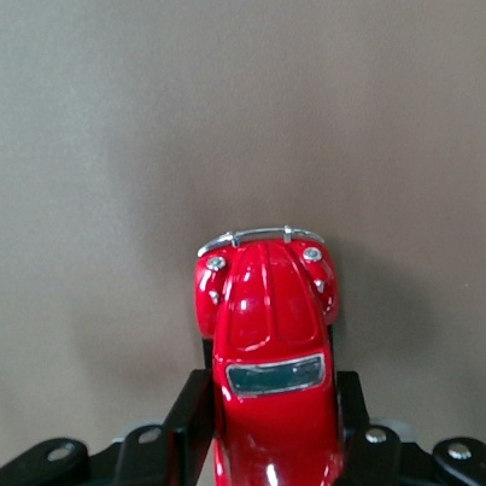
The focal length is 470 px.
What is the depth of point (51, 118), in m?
0.148
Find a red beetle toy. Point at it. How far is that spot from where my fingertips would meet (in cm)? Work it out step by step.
Where the fingertips would meet: at (273, 395), depth ≈ 16.4 cm
Red beetle toy: at (265, 282), depth ≈ 12.9 cm
Forward = object depth − fingertip depth = 12.9 − 16.4 = -3.5 cm
Right of the fingertips ≈ 0.0 cm
Down from the fingertips ≈ -4.5 cm
Straight-line distance = √(forward² + right² + down²) = √((-3.5)² + 0.0² + (-4.5)²) = 5.7 cm
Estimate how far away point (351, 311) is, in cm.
17.2
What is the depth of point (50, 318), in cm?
15.5
